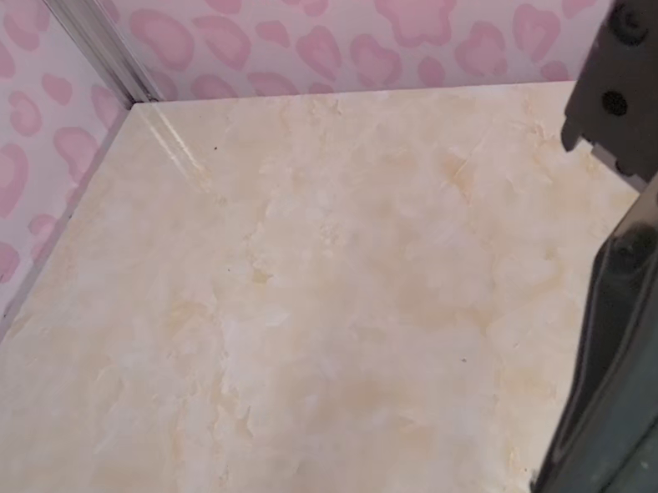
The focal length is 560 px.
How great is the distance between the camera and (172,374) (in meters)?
0.526

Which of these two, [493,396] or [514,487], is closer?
[514,487]

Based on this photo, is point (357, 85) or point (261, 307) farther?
point (357, 85)

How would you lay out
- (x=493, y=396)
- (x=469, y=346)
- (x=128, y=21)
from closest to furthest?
(x=493, y=396), (x=469, y=346), (x=128, y=21)

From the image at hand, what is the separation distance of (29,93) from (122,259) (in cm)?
20.7

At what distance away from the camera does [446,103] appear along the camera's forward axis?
0.621 m

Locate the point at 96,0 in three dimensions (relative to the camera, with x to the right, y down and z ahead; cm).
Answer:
(-23.9, -24.7, 77.3)

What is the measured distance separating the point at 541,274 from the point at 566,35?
0.309 metres

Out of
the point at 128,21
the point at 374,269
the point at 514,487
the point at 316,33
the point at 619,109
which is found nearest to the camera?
the point at 619,109

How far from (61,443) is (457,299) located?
345mm

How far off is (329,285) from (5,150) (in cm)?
37.0

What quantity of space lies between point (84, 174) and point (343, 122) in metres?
0.309

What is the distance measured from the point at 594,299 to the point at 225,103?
0.662 meters

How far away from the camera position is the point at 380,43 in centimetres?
70.3

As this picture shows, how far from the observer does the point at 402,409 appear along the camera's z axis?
0.424 m

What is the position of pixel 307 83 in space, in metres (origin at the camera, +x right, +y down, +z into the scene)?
(-0.015, -0.184, 0.775)

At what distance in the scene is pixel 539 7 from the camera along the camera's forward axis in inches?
24.15

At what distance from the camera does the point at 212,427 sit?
1.570 feet

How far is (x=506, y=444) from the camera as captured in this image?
0.376m

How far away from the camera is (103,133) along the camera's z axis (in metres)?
0.798

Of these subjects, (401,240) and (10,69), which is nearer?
(401,240)

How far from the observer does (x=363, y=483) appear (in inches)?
15.78

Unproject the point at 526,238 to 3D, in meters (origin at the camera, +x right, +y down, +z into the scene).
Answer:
(0.173, -0.008, 0.479)
